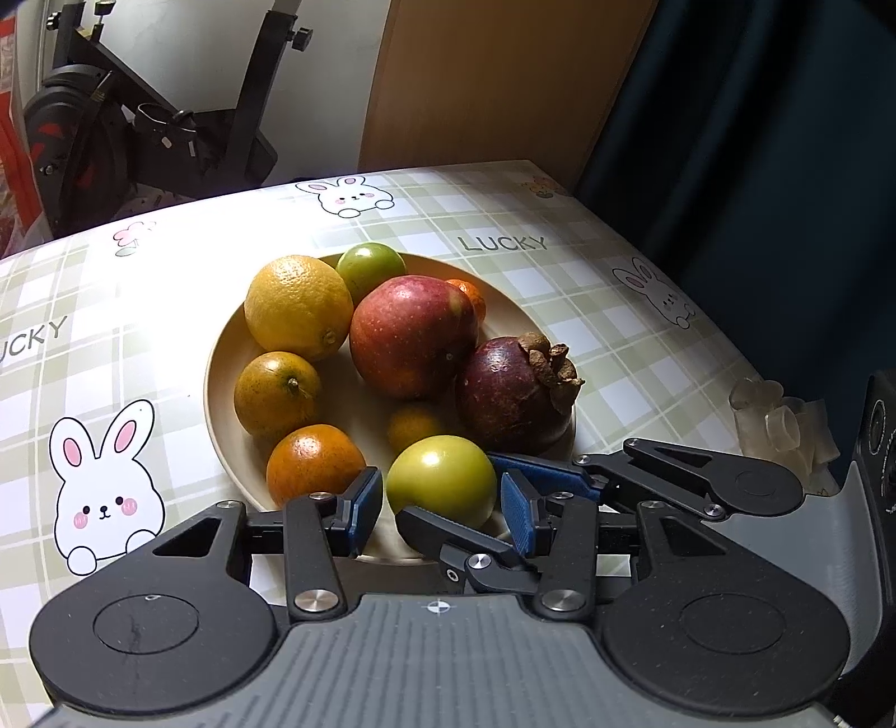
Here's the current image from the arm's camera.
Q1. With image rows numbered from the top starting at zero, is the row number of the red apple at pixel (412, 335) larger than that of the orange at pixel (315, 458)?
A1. no

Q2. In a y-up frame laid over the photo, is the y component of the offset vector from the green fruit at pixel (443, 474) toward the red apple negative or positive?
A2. positive

